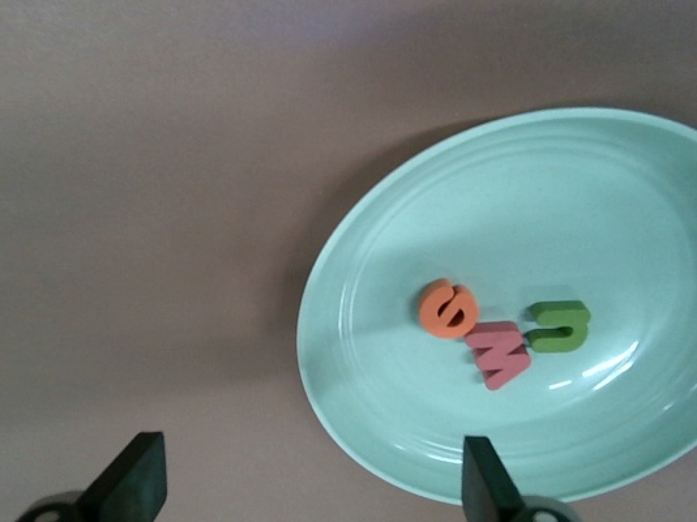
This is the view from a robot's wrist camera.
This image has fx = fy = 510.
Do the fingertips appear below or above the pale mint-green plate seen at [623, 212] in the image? below
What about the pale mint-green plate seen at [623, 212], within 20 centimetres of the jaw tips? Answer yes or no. yes
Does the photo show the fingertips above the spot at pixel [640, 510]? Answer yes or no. yes
